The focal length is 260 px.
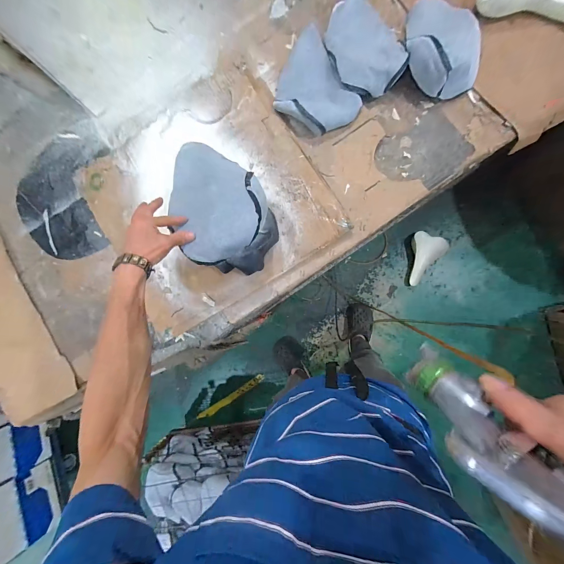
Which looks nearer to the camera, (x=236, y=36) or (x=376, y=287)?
(x=236, y=36)

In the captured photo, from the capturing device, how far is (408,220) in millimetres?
1335

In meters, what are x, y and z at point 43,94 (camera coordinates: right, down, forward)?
(-0.664, -0.521, 0.724)

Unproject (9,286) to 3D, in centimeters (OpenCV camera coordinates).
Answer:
(-82.2, 1.3, 78.6)

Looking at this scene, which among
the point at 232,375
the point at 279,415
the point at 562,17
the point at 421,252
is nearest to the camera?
the point at 279,415

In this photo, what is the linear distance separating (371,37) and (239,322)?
82.8cm

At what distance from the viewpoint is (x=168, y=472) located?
104.2 cm

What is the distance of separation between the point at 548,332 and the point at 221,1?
5.769ft

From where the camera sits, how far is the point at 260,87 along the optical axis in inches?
26.62

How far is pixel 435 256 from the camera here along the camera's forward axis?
1301 mm

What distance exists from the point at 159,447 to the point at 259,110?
5.061ft

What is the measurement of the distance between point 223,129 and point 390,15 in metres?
0.553

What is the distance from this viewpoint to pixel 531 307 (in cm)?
125.0

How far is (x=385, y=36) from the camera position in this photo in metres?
0.675

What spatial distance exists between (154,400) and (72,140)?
1.258 metres

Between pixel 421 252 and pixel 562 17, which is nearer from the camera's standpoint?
pixel 562 17

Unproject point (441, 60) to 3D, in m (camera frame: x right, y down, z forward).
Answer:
(0.353, -0.488, 0.574)

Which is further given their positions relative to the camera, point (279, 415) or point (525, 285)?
point (525, 285)

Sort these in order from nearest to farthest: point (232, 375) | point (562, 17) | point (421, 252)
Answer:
point (562, 17) → point (421, 252) → point (232, 375)

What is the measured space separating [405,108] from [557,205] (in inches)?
41.58

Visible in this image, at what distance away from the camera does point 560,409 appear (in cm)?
14.7

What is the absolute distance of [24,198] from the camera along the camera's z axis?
769mm

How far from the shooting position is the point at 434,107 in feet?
2.199
